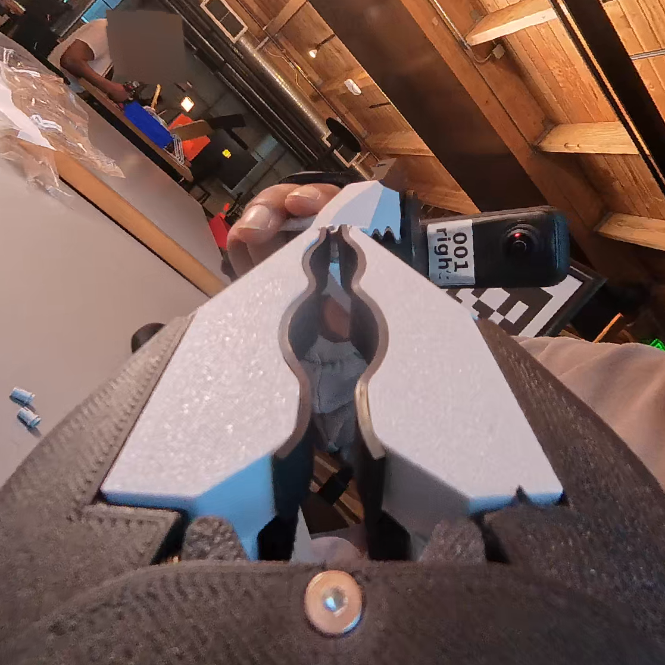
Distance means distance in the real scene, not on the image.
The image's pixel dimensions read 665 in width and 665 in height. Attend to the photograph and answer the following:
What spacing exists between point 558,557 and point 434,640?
2.0 cm

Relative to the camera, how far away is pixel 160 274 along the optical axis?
2.094ft

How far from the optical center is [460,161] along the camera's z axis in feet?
15.394

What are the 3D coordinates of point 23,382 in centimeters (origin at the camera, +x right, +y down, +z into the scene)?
(-16.1, 2.3, 25.5)

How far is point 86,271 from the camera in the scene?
1.452ft

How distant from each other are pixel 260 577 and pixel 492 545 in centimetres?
2.9

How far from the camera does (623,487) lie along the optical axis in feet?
0.225

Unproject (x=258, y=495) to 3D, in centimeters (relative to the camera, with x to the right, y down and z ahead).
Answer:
(-1.1, 2.2, 7.2)

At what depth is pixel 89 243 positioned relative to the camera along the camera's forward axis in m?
0.511

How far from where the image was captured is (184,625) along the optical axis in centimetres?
5.3

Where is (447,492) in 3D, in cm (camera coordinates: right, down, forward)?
(1.5, 2.1, 6.8)

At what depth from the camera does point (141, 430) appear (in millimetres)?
76

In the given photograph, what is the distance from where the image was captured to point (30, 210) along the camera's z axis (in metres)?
0.453

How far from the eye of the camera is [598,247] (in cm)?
484.1
